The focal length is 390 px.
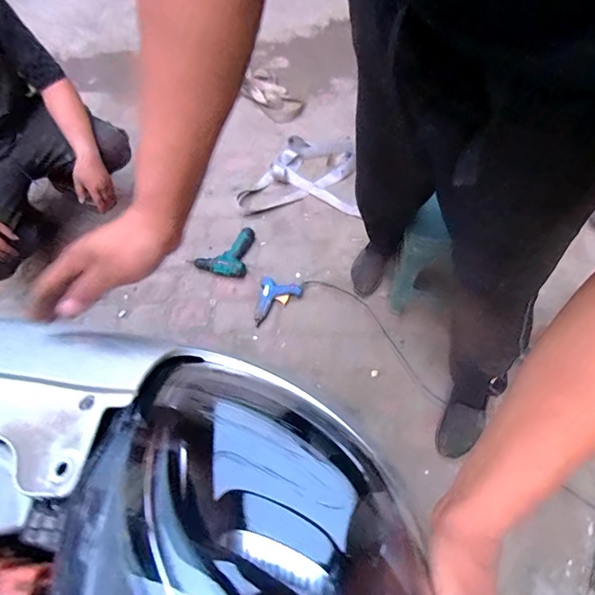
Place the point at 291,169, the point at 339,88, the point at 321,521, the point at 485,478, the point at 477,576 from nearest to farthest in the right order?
the point at 477,576 → the point at 485,478 → the point at 321,521 → the point at 291,169 → the point at 339,88

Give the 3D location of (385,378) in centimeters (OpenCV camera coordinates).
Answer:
(26.7, 24.1, 113.1)

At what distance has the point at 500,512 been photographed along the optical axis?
0.925 feet

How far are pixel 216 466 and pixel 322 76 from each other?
192.0 cm

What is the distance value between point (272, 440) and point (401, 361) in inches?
32.79

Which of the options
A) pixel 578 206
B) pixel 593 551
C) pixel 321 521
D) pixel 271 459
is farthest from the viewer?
pixel 593 551

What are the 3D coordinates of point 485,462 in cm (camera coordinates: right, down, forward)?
(15.7, 13.8, 30.9)

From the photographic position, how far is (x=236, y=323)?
4.217 ft

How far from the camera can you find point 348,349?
119.9cm

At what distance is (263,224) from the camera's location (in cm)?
146.8

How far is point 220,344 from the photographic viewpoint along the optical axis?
1258 millimetres

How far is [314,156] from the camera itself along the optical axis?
1.60 metres

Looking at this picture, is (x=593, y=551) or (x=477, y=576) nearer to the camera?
(x=477, y=576)

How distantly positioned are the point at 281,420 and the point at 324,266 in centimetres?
97.2

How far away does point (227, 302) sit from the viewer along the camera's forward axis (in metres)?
1.33

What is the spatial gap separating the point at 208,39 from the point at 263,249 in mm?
1068

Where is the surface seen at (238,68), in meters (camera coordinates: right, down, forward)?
(-0.054, -0.216, 0.369)

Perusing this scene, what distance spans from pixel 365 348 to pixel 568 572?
2.403 feet

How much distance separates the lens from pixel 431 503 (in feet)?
3.21

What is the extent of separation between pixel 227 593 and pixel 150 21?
43.6 cm

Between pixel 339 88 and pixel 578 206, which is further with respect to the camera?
pixel 339 88

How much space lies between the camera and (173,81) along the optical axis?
1.157ft

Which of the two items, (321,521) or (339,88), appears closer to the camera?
(321,521)
